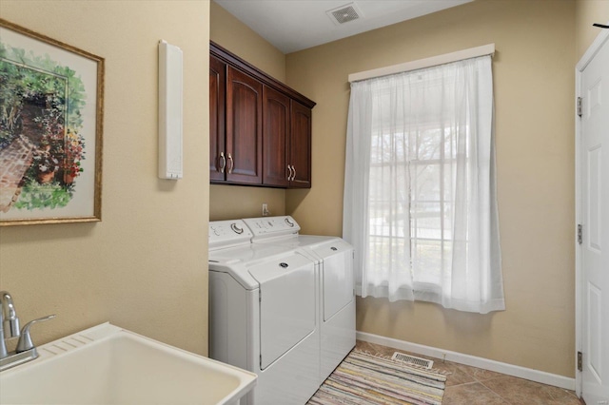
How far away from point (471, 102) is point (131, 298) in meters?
2.61

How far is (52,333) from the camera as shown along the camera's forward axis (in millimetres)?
1036

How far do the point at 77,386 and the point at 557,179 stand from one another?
293 centimetres

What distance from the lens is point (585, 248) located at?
6.72 ft

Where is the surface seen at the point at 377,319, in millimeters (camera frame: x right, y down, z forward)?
(676, 1092, 2930)

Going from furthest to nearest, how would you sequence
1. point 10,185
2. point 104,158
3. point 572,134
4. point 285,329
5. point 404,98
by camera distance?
point 404,98, point 572,134, point 285,329, point 104,158, point 10,185

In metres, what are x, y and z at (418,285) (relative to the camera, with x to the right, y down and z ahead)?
(0.97, 0.71, 2.69)

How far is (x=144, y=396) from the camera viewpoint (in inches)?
37.3

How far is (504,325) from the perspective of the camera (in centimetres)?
245

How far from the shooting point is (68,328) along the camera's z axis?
42.3 inches

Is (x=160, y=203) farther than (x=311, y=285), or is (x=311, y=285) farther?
(x=311, y=285)

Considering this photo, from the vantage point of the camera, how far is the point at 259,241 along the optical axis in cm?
256

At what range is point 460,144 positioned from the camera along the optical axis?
2496 mm

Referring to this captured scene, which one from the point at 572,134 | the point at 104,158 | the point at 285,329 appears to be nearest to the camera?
the point at 104,158

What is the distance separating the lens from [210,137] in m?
2.02

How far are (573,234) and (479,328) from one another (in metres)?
0.98

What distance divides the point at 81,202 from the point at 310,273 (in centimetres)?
140

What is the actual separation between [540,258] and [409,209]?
99 cm

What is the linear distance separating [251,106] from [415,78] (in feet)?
4.67

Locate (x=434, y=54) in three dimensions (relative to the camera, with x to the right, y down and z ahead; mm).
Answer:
(1100, -1253, 2670)

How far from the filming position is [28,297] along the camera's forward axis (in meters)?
0.98

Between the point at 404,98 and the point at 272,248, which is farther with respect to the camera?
the point at 404,98

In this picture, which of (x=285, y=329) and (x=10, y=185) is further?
(x=285, y=329)
